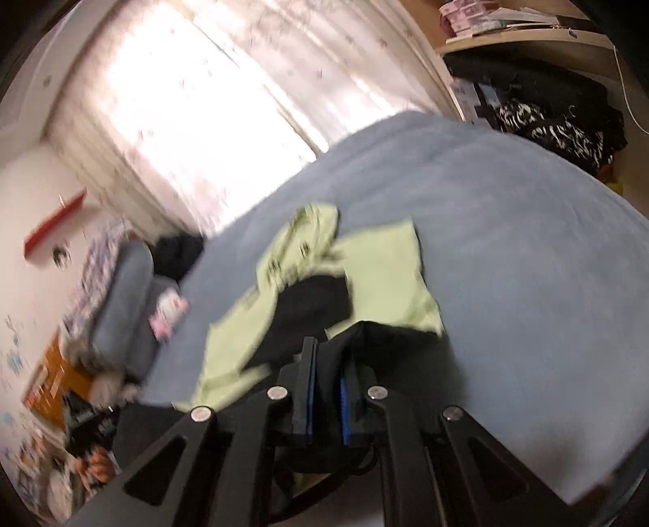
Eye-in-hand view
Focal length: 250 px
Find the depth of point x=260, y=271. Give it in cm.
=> 71.0 centimetres.
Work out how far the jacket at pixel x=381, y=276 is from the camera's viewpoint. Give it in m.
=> 0.415 metres.
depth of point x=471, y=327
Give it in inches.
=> 10.4 inches.
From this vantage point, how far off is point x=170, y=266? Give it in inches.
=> 53.4 inches.
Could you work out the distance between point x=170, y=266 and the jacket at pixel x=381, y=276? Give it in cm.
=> 143.1 centimetres.
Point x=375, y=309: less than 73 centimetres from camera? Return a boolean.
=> True
